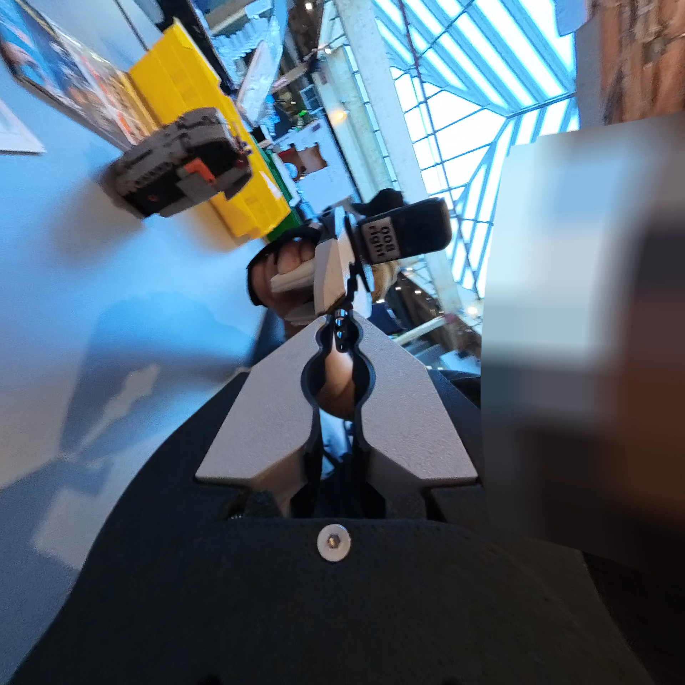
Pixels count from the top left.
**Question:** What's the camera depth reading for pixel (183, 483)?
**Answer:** 6.3 cm

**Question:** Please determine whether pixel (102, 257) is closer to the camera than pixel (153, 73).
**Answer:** yes

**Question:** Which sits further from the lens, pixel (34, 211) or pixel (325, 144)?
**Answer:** pixel (325, 144)

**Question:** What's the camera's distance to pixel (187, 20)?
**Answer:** 316.6 cm

